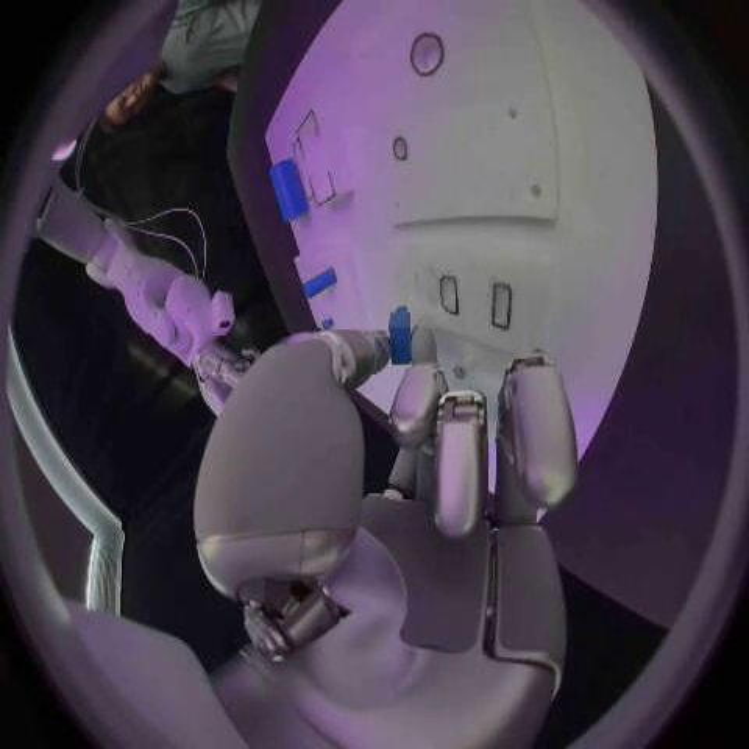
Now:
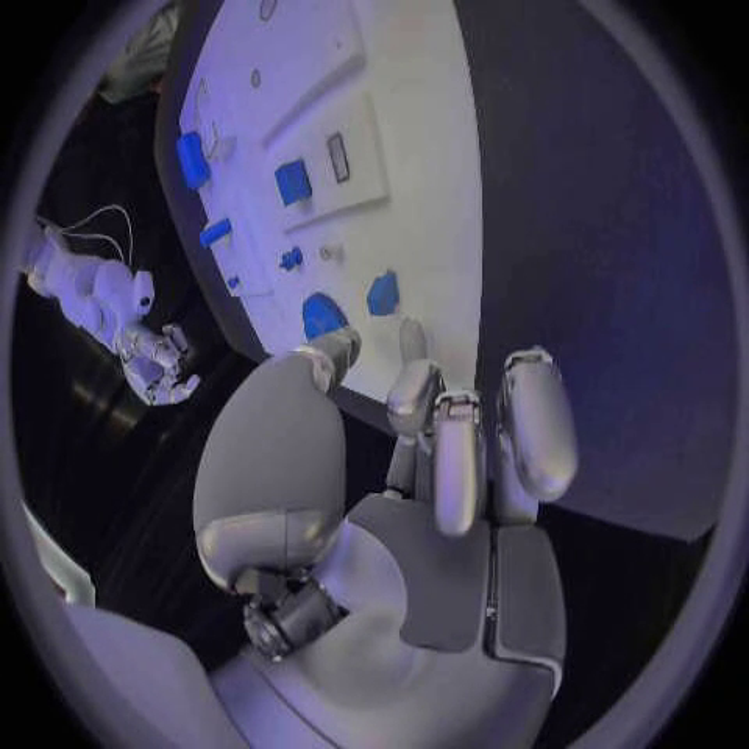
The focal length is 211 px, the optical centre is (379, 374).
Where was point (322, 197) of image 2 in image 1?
[469, 325]
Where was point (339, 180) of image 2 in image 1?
[494, 323]
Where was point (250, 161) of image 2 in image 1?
[372, 229]
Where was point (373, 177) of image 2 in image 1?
[532, 342]
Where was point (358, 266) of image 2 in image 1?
[482, 382]
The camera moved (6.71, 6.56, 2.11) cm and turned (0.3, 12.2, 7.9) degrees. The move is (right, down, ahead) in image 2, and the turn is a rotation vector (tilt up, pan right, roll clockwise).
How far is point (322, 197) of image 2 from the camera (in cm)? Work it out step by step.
Match in image 1: (469, 325)
Lens distortion: too large to triangulate
Depth ≈ 12.6 cm
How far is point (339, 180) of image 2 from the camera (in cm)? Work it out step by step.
Match in image 1: (494, 323)
Lens distortion: too large to triangulate
Depth ≈ 11.2 cm
